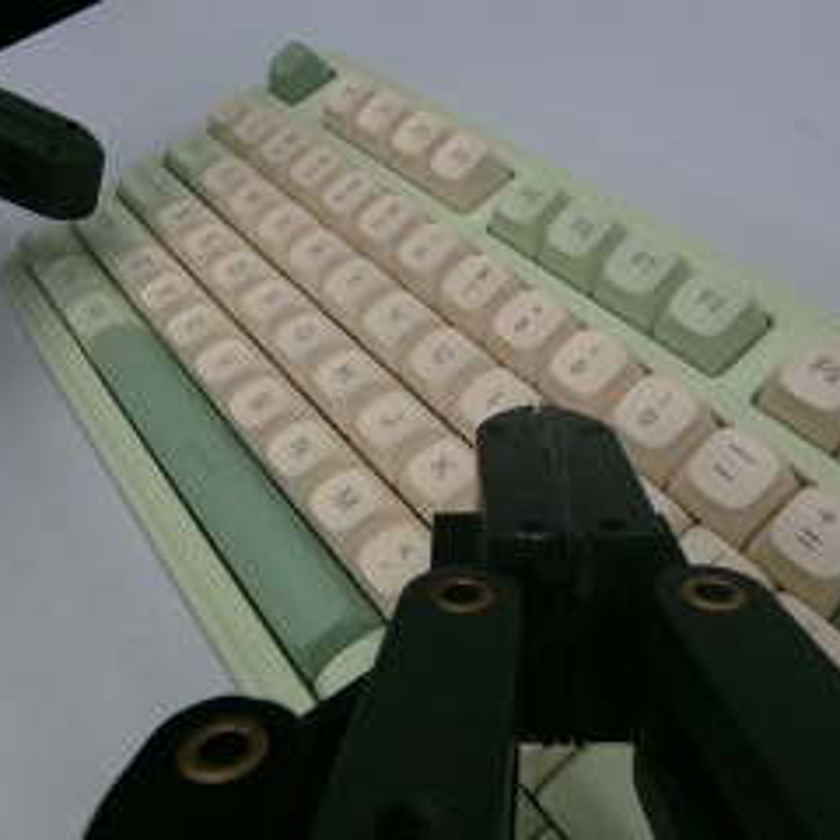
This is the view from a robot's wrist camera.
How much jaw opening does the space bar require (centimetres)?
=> around 1.7 centimetres
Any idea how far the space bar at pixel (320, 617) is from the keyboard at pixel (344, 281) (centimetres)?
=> around 9.0 centimetres
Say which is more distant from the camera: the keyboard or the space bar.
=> the keyboard
